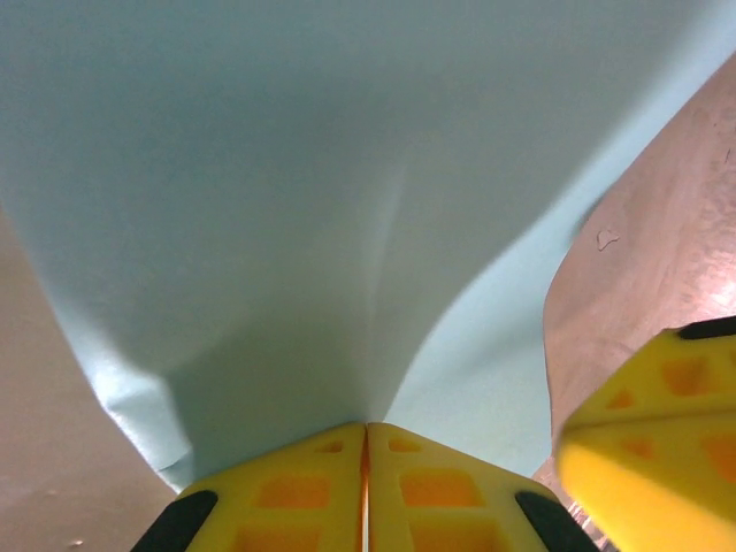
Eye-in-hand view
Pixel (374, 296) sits eighty-four millimetres from the camera.
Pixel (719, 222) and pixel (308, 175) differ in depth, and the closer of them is pixel (308, 175).
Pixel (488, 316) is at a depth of one hundred twelve millimetres.
